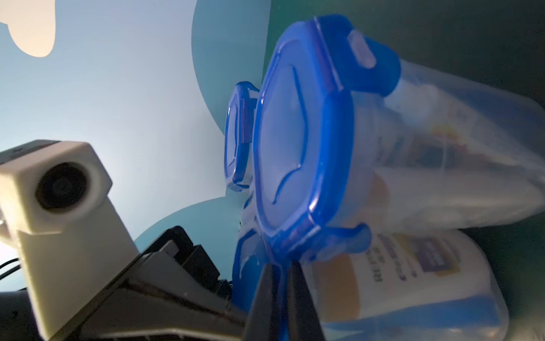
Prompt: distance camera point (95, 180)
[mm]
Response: ~117 mm

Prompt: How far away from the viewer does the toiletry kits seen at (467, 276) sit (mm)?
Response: ~140 mm

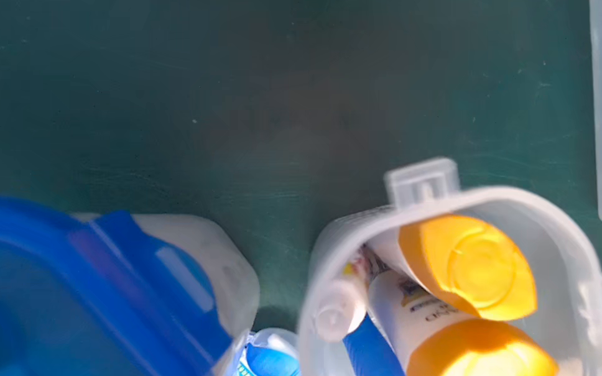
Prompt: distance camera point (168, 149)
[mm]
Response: ~226 mm

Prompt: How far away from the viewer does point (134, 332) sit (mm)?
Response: ~84 mm

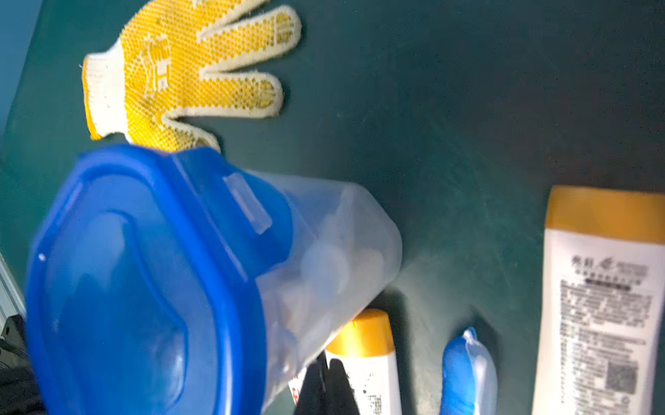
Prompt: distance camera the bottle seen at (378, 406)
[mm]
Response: ~185 mm

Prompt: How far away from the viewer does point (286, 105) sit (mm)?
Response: ~231 mm

